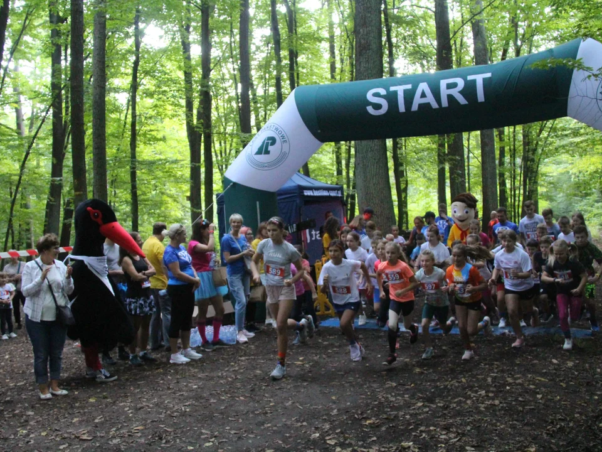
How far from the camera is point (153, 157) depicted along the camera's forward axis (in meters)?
29.3

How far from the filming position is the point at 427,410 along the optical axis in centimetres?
533

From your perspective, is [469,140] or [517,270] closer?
[517,270]

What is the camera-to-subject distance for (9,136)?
20.1m

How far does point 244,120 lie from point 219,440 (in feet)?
49.3

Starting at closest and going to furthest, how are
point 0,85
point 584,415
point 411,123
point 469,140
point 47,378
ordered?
point 584,415
point 47,378
point 411,123
point 0,85
point 469,140

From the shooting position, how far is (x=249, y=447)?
15.4ft

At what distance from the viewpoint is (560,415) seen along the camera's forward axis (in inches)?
197

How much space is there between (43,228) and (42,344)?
20432mm

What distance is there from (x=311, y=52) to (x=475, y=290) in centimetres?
1735

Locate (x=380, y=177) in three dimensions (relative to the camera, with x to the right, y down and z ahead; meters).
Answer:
(1.81, -1.11, 12.34)

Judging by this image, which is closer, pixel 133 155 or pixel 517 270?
pixel 517 270

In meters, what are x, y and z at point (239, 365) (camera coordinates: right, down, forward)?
(-0.86, 1.95, 7.53)

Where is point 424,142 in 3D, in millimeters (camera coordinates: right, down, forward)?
(5621, -3793, 24779)

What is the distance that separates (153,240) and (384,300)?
3853 mm

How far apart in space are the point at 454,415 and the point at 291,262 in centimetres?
280

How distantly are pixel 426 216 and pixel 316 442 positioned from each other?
6998 mm

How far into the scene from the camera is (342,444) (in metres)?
4.65

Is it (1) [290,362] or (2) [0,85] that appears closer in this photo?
(1) [290,362]

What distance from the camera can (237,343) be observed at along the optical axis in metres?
8.94

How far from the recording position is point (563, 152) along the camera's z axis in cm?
2004

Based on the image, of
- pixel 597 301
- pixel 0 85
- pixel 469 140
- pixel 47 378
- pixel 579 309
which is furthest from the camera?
pixel 469 140

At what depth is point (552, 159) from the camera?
2638 cm
